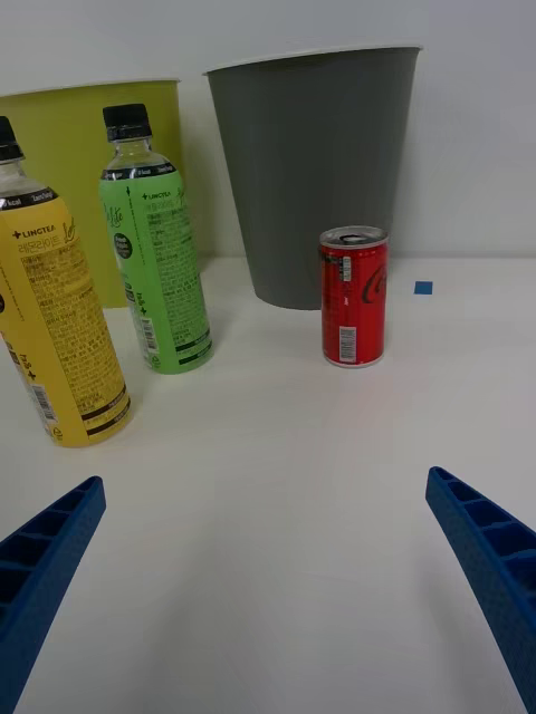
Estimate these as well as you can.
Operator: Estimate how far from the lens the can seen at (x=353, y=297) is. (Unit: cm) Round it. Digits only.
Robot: 33
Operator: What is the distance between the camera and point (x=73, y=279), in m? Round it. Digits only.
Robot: 0.26
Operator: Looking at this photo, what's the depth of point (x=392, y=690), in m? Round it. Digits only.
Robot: 0.17
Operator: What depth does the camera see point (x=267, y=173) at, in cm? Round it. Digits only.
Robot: 40
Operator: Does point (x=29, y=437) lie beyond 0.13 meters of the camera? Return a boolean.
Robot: True
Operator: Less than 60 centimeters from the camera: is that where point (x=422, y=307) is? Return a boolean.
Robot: True
